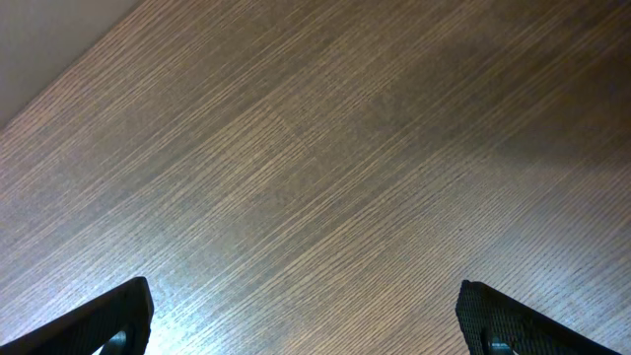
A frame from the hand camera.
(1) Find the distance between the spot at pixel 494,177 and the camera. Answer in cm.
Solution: 24.4cm
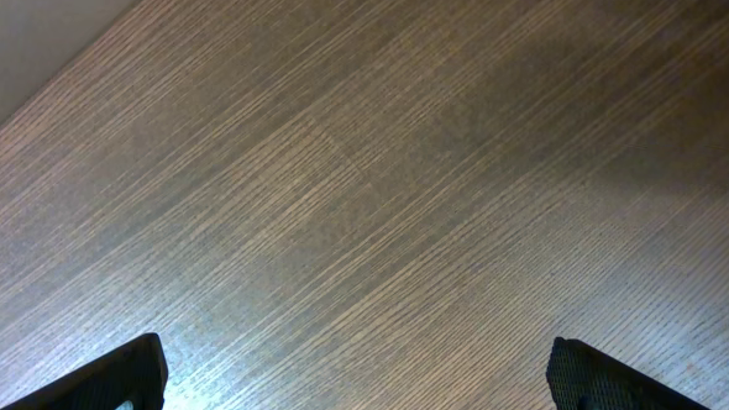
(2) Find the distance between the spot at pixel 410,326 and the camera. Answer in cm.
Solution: 24.7cm
